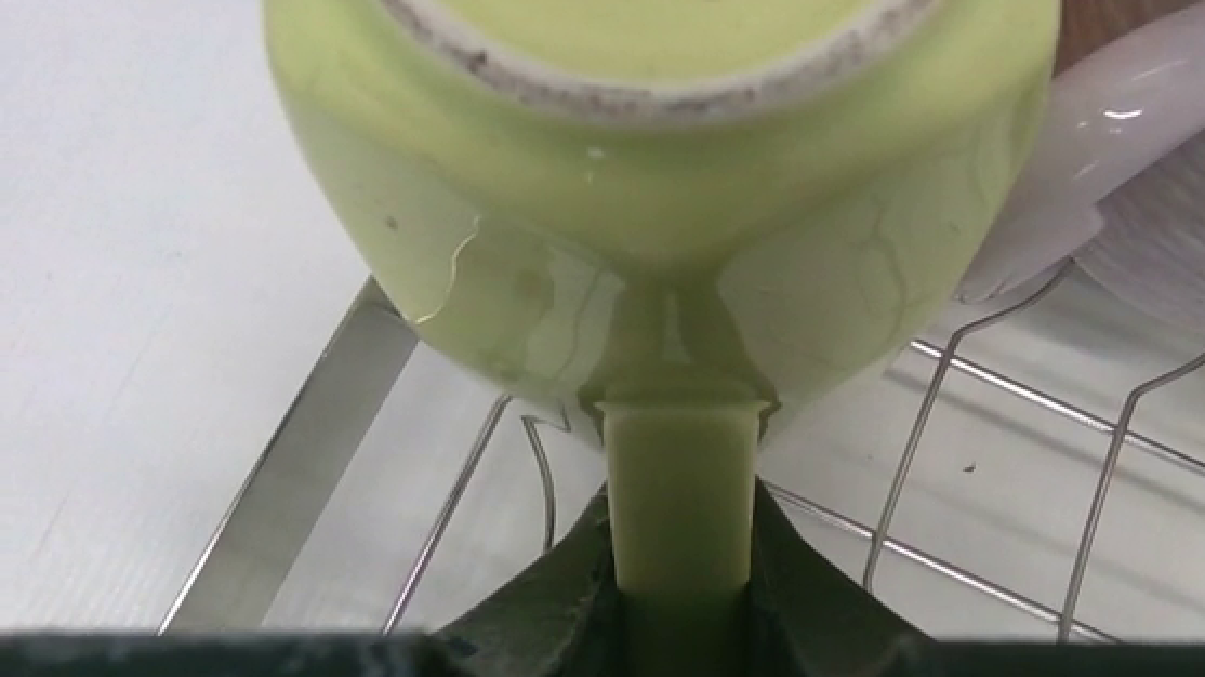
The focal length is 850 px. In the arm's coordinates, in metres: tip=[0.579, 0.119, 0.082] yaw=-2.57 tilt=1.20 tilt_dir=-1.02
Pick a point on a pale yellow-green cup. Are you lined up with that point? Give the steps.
Pale yellow-green cup: pixel (665, 137)
Where the gripper would land, going straight down: (687, 490)
Offset right in the picture ~ -0.003 m
Offset up in the picture ~ 0.002 m
Picture right, in the arm's axes = (cos(yaw), sin(yaw)) = (cos(-2.57), sin(-2.57)) = (-0.841, -0.541)
Picture up, in the arm's axes = (-sin(yaw), cos(yaw)) = (0.541, -0.841)
Move = offset right * picture right + offset up * picture up = -0.003 * (-0.841, -0.541) + 0.002 * (0.541, -0.841) = (0.004, 0.000) m
Target = tip + move = (0.579, 0.119) + (0.004, 0.000) = (0.583, 0.119) m
Length of the move = sqrt(0.004**2 + 0.000**2) = 0.004 m
Lined up (within 0.02 m)? 0.004 < 0.02, so yes
